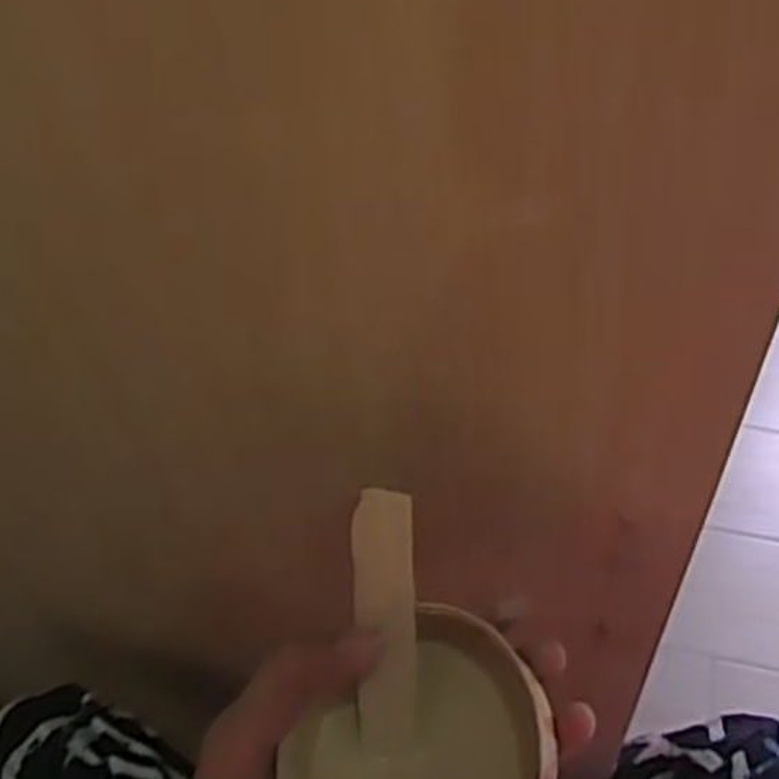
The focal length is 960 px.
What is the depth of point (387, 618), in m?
0.32
